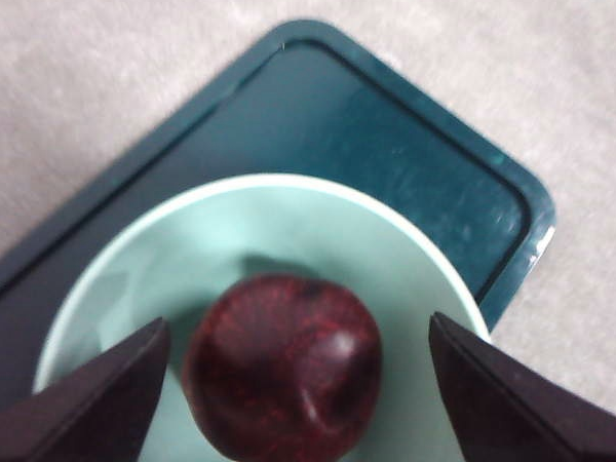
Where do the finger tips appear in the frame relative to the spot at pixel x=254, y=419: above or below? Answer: Above.
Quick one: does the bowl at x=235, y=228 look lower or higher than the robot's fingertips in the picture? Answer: Higher.
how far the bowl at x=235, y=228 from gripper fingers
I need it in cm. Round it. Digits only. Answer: 5
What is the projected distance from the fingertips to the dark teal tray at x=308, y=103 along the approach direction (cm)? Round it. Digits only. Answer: 12
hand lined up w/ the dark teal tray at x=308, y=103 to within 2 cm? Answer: Nope.
